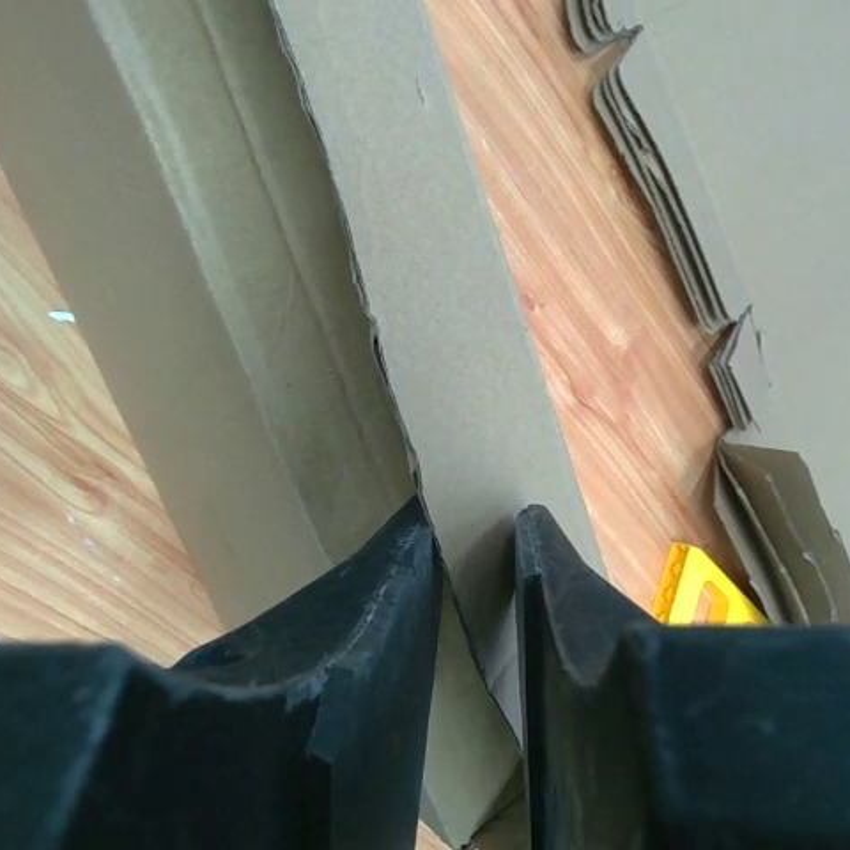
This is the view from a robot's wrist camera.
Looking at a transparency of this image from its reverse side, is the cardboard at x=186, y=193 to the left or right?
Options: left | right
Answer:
right
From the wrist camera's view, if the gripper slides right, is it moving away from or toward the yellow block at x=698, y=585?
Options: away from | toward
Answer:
toward
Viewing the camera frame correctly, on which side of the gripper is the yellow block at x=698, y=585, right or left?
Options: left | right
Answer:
right
